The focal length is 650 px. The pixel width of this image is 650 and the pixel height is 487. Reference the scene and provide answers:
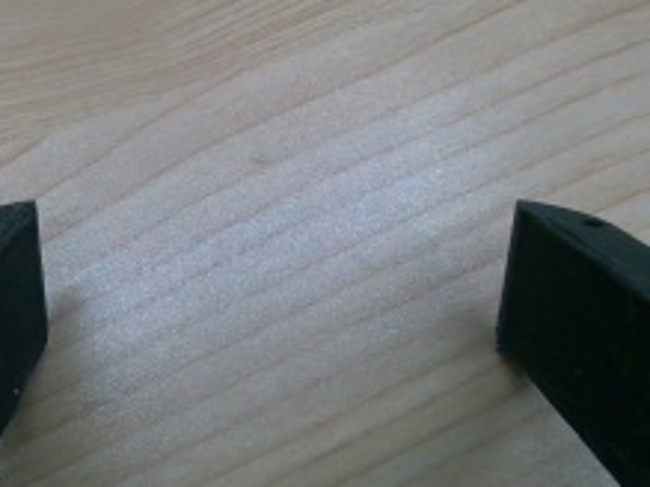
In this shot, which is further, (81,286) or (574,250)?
(81,286)

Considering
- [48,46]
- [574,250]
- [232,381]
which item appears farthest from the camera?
[48,46]

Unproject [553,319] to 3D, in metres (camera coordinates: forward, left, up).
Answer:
(0.085, -0.027, -0.009)

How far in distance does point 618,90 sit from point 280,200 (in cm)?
7.4

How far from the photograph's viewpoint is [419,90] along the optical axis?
0.132m

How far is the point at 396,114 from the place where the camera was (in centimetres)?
12.9

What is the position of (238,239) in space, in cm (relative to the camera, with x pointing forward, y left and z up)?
(11.2, 1.5, 0.1)

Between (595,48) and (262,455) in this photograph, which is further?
(595,48)

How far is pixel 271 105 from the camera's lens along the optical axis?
4.93 inches

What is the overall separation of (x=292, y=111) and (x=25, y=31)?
59 millimetres

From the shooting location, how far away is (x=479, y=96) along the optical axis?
13.4 centimetres

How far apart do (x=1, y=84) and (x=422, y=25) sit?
8.9 centimetres

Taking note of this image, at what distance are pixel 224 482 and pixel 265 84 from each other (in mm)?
74

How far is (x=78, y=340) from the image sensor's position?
10.0 centimetres

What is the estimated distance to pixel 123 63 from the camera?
0.124 metres

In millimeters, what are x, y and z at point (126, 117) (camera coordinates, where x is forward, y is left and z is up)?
(119, 38, 24)

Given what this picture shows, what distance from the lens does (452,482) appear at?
10.0 centimetres

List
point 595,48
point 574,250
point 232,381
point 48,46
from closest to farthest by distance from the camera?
point 574,250 < point 232,381 < point 48,46 < point 595,48

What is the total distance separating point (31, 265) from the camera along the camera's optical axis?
0.253 ft

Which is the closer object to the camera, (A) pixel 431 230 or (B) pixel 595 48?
(A) pixel 431 230

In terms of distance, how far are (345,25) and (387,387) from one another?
7.6cm

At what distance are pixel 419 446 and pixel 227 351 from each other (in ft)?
0.105

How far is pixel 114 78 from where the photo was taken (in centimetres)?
12.3
